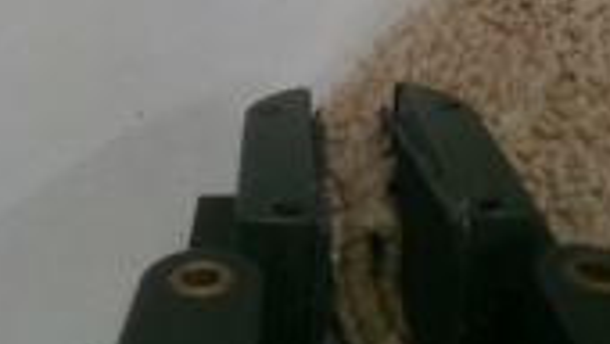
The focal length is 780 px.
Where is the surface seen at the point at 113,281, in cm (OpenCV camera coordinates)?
(-2.6, 1.5, 10.7)

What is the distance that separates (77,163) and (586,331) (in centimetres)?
7.6

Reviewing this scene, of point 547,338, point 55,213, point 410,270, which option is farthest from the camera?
point 55,213

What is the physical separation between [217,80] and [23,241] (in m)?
0.038

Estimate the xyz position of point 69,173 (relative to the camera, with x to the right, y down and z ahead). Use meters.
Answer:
(-0.034, 0.000, 0.112)

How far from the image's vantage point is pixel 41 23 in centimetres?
12.1

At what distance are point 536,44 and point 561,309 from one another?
48 mm

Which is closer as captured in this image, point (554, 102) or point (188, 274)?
point (188, 274)

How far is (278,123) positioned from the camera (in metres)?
0.090

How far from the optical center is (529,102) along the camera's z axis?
0.099 m

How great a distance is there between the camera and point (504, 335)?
0.075 m

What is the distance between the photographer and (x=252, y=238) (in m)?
0.073

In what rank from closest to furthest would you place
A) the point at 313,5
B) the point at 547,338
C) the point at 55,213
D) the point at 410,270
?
the point at 547,338 → the point at 410,270 → the point at 55,213 → the point at 313,5

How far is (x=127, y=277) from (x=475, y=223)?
0.054 m

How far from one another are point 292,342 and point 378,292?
1.9cm

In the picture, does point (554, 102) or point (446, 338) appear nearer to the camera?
point (446, 338)

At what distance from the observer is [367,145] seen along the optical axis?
0.097 meters

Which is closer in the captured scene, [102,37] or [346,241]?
[346,241]

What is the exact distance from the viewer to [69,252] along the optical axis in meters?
0.108

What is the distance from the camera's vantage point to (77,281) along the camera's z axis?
0.107 metres

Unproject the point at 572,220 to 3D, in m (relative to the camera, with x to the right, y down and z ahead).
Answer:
(0.031, 0.006, 0.094)

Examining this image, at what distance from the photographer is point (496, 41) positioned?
102 millimetres
